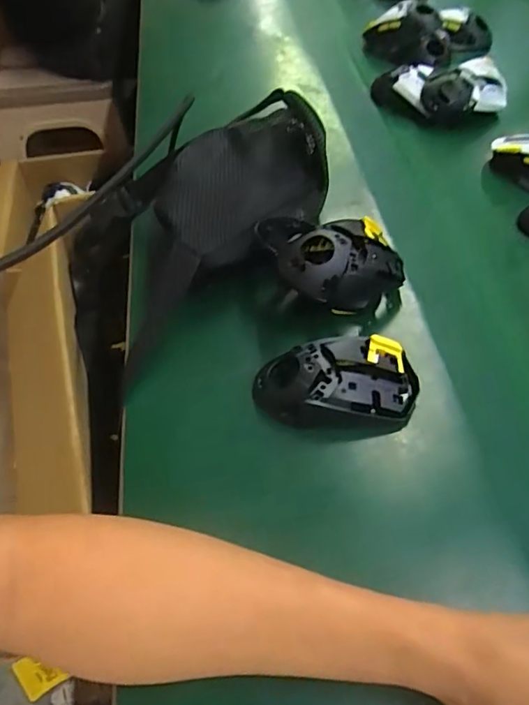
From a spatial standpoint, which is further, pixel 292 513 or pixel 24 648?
pixel 292 513

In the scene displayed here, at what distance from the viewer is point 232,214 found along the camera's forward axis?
1.508 feet

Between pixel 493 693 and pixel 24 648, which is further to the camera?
pixel 24 648

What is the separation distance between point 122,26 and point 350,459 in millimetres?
1154

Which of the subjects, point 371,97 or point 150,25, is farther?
point 150,25

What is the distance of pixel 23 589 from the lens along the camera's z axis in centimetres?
26.3

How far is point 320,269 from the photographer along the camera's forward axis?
403 millimetres

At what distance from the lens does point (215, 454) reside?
15.42 inches

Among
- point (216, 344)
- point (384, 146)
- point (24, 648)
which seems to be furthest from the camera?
point (384, 146)

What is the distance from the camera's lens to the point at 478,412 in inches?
15.49

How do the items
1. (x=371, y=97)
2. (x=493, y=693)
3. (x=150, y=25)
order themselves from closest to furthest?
1. (x=493, y=693)
2. (x=371, y=97)
3. (x=150, y=25)

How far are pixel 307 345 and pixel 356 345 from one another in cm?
3.6

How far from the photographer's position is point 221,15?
0.909m

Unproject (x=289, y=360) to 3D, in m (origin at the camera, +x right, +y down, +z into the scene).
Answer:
(0.019, 0.006, 0.395)

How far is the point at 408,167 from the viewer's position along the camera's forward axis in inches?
23.80

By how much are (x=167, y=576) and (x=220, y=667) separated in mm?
54

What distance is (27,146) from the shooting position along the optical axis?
1.249 m

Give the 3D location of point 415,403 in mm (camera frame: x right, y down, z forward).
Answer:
(111, 37, 391)

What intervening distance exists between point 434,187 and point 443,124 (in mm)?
112

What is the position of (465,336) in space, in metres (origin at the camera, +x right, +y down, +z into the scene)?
(0.164, -0.013, 0.436)

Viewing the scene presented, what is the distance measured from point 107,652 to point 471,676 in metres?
0.177

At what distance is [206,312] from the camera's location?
17.59 inches

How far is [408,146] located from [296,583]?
1.758 ft
